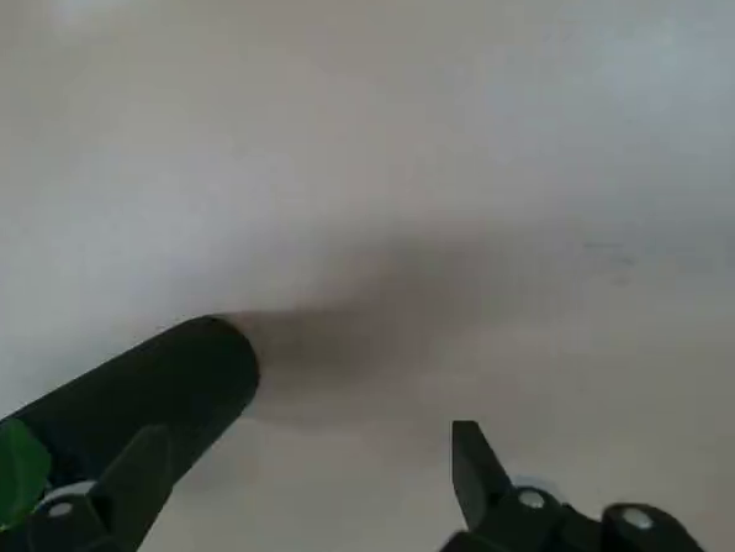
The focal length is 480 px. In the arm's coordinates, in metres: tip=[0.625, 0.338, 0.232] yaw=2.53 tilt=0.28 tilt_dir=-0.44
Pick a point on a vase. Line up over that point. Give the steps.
Vase: at (157, 392)
Spot straight below the gripper: (410, 283)
Error right in the image ≈ -0.146 m
Error up in the image ≈ -0.055 m
Image right, in the arm's axes = (cos(yaw), sin(yaw)) = (cos(2.53), sin(2.53)) = (-0.819, 0.574)
Image up, in the arm's axes = (-sin(yaw), cos(yaw)) = (-0.574, -0.819)
Move = error right × image right + error up × image up = -0.146 × (-0.819, 0.574) + (-0.055) × (-0.574, -0.819) = (0.151, -0.039) m
New position = tip + move = (0.625, 0.338) + (0.151, -0.039) = (0.776, 0.299) m
Distance to move = √(0.151² + (-0.039)²) = 0.156 m
Lined up already (within 0.02 m)? 0.156 ≥ 0.02, so no
